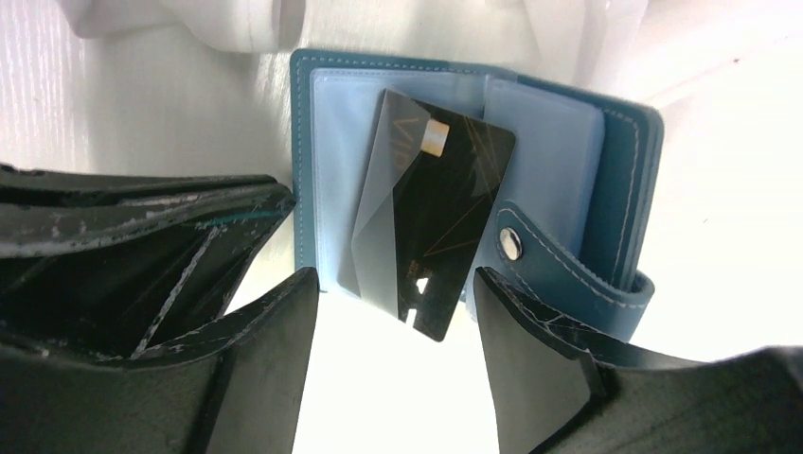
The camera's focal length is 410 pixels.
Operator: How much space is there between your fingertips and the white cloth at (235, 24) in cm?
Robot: 10.1 cm, roughly.
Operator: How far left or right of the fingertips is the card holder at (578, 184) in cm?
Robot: Should be 5.1 cm to the right.
